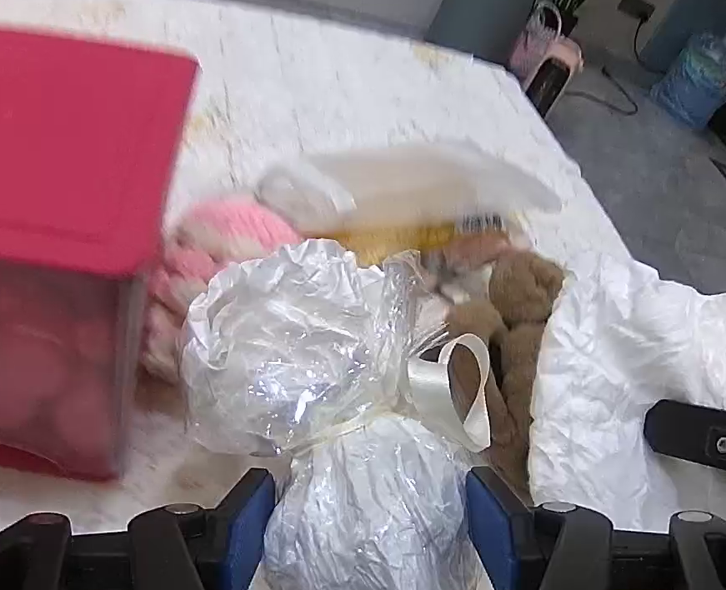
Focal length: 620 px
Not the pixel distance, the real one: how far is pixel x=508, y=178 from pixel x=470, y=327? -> Approximately 9.5cm.
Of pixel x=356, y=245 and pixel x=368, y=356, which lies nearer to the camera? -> Pixel x=368, y=356.
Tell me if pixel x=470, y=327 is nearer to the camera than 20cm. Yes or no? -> No.
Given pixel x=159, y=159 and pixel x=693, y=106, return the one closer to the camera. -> Pixel x=159, y=159.
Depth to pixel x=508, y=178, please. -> Approximately 33.0cm.
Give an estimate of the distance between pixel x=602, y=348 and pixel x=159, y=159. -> Approximately 16.1cm.
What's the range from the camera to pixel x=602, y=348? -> Approximately 21.2cm.
